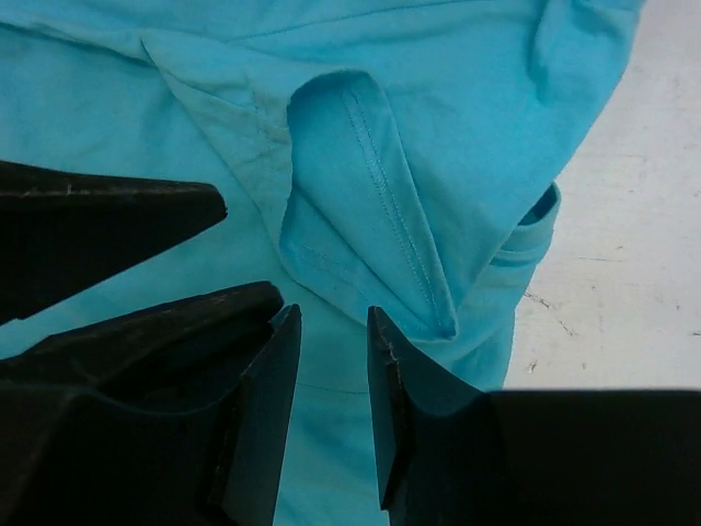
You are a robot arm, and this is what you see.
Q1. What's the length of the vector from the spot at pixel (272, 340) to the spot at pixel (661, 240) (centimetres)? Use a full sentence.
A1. Between the spot at pixel (272, 340) and the spot at pixel (661, 240), the distance is 19.9cm.

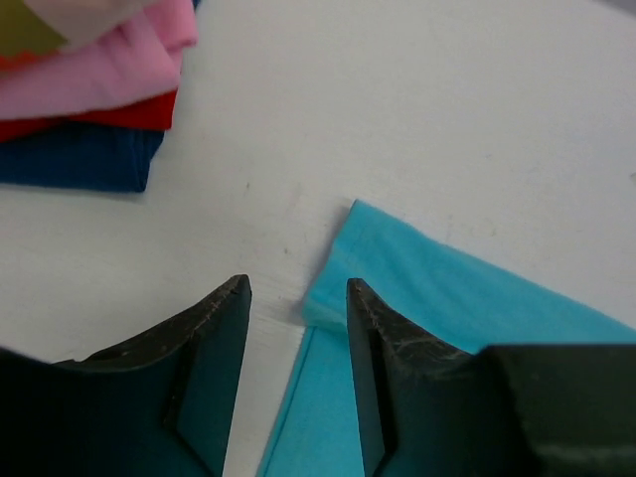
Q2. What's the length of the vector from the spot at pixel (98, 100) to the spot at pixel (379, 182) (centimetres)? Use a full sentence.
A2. Between the spot at pixel (98, 100) and the spot at pixel (379, 182), the distance is 17.0cm.

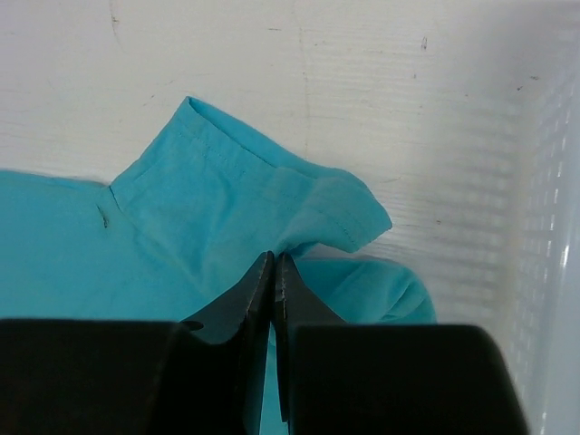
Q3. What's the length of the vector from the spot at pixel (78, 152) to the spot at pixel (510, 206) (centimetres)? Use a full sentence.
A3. Between the spot at pixel (78, 152) and the spot at pixel (510, 206), the distance is 26.8cm.

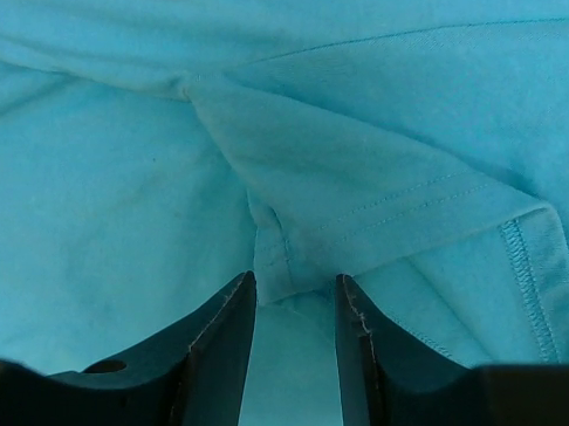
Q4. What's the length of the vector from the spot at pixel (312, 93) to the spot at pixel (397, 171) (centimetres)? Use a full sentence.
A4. Between the spot at pixel (312, 93) and the spot at pixel (397, 171), the distance is 3.8cm.

